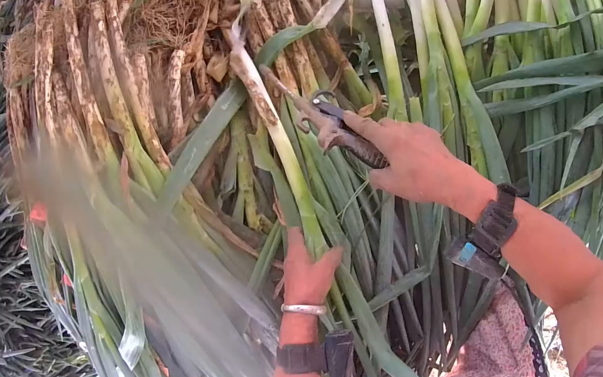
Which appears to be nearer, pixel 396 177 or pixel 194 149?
pixel 396 177

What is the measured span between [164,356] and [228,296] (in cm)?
14.7

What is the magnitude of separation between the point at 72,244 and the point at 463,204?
1.614 ft

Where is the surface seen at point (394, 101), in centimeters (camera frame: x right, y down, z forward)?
(14.8, -14.2, 48.4)

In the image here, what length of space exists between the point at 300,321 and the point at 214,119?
29.5 centimetres

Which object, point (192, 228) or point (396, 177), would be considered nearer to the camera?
point (396, 177)

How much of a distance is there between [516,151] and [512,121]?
5.3 cm

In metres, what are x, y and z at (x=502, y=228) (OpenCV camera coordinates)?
(0.191, 0.033, 0.257)

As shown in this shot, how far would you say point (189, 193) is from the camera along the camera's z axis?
16.15 inches

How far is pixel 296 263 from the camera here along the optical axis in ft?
1.26

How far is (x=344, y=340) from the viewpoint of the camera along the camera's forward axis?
34.1 cm

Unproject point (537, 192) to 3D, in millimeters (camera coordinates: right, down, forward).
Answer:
(384, -4, 413)

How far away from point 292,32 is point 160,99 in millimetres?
216

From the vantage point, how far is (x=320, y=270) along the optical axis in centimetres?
37.8

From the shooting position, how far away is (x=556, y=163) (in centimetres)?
38.5

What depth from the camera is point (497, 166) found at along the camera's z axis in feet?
1.40

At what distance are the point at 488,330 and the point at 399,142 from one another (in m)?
0.39

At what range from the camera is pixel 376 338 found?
1.288ft

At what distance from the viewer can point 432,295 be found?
506 mm

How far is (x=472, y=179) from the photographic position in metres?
0.28
